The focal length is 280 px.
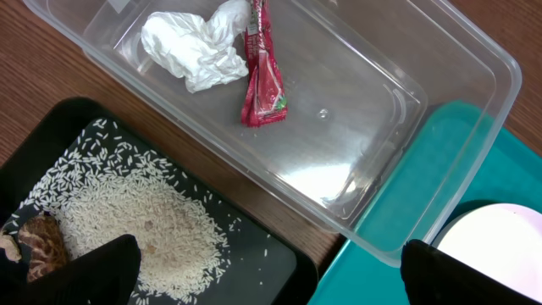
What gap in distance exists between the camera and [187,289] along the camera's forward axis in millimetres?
264

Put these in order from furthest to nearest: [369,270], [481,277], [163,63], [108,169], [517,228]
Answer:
[517,228] > [369,270] > [108,169] > [163,63] > [481,277]

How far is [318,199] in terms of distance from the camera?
0.288 meters

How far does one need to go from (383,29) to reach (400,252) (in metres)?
0.201

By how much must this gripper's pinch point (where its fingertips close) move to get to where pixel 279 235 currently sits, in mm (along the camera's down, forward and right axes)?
(49, 186, 9)

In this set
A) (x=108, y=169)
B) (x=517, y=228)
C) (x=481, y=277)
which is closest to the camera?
(x=481, y=277)

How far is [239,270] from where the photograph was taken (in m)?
0.273

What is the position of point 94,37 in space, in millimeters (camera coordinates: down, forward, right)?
(-111, 262, -171)

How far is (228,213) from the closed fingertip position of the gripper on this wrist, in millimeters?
185

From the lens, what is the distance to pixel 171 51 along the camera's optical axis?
0.219 metres

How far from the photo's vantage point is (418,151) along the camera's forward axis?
304 millimetres

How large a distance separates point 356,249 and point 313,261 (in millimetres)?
47

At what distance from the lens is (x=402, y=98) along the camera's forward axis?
304mm

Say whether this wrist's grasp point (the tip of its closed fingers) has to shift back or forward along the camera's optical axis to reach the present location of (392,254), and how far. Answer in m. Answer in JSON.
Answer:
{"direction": "forward", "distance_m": 0.097}

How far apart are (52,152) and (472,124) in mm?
435

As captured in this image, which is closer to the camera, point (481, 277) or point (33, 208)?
point (481, 277)

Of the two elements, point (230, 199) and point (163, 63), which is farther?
point (230, 199)

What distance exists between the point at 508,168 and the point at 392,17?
235 millimetres

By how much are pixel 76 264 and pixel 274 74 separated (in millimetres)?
206

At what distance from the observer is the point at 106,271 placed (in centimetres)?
7.7

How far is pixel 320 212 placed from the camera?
27.3 cm

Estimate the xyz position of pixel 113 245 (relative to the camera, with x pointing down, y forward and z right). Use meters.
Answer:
(0.027, 0.082, -0.048)

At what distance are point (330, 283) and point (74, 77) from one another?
0.328 meters

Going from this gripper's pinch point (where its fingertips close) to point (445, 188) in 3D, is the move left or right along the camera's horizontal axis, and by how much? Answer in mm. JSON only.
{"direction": "right", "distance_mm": 129}

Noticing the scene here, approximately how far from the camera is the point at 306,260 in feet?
0.904

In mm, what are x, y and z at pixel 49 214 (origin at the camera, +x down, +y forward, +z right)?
(56, 251, -205)

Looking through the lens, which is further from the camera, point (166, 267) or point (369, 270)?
point (369, 270)
